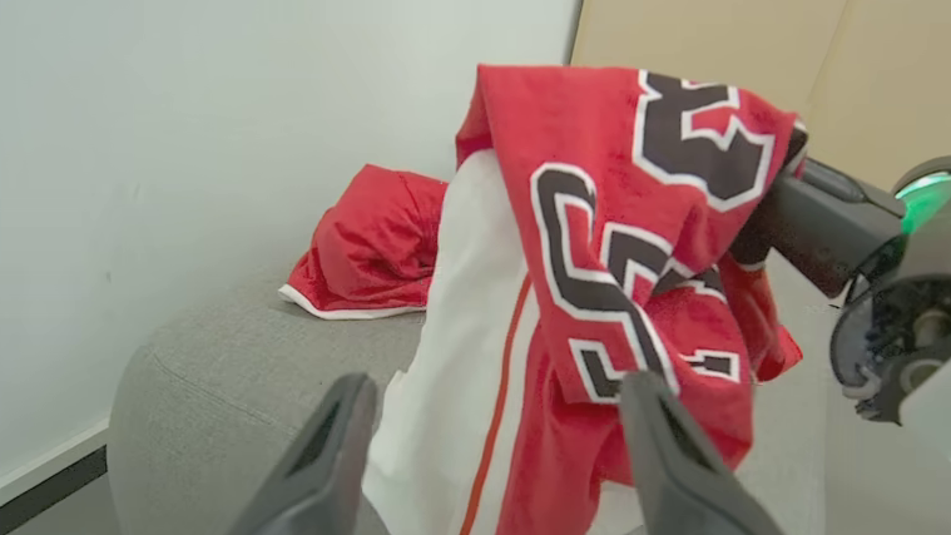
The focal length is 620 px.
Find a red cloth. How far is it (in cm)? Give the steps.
Pixel: (362, 272)
Edges: (349, 318), (380, 167)
Span in pixels = √((380 - 349)² + (318 - 167)²) = 154 px
Actual span ≈ 12.6 cm
Distance from the camera = focal length · actual span / span in pixels = 620 · 12.6 / 154 = 50.7 cm
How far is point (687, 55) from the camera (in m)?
1.485
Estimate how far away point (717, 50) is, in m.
1.454
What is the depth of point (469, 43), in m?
1.181
